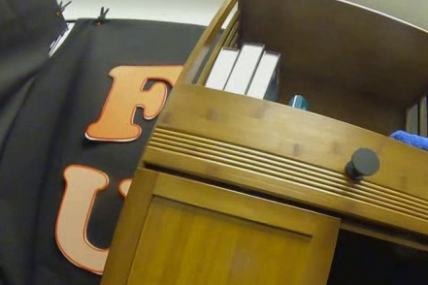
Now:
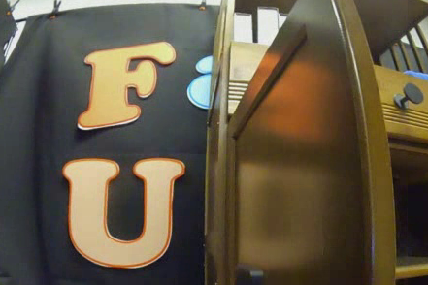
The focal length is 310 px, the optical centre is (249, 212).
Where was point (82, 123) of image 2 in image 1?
[89, 133]
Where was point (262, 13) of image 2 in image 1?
[247, 50]
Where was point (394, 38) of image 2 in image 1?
[424, 90]
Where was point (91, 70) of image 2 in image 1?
[112, 83]
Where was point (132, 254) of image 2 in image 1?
[99, 261]
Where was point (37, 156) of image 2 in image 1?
[50, 152]
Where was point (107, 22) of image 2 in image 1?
[142, 38]
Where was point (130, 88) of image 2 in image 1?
[138, 108]
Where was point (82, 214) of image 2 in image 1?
[69, 215]
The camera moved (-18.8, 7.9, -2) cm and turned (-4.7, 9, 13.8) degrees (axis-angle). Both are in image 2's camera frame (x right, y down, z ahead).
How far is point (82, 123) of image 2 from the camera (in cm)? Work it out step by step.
In image 1: (89, 133)
Lens distortion: too large to triangulate
Estimated depth ≈ 71.1 cm
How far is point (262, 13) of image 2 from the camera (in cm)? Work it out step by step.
In image 1: (247, 50)
Lens distortion: too large to triangulate
Estimated depth ≈ 49.3 cm
